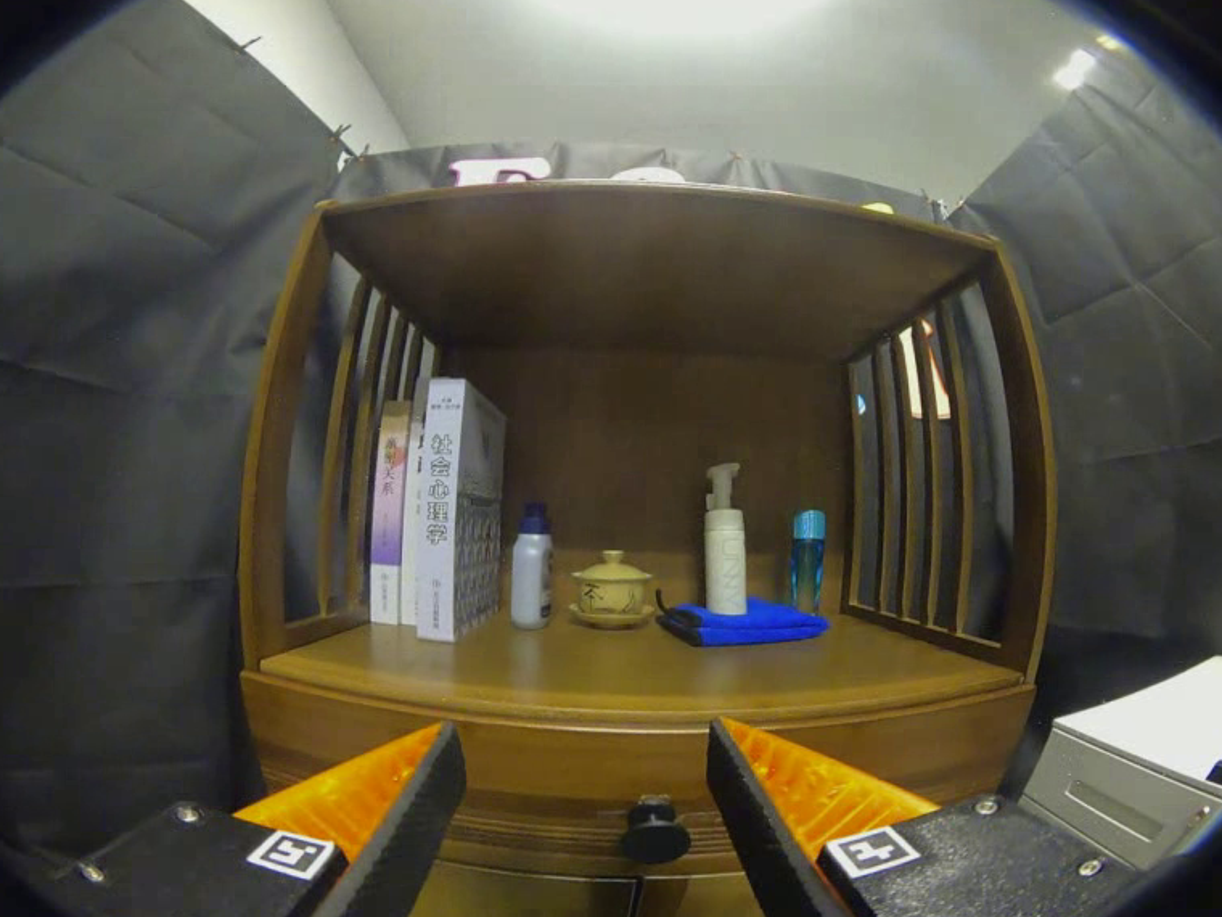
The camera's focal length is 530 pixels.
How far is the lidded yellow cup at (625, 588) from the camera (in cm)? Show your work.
Real size ≈ 8.1 cm
Endpoints: (576, 588), (656, 588)
Size in the image = 656 − 576 = 80 px
Distance from the camera = focal length × real size / size in the image = 530 × 8.1 / 80 = 53.7 cm
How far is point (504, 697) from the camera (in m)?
0.298
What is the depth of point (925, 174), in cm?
107.9
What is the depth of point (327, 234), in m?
0.338
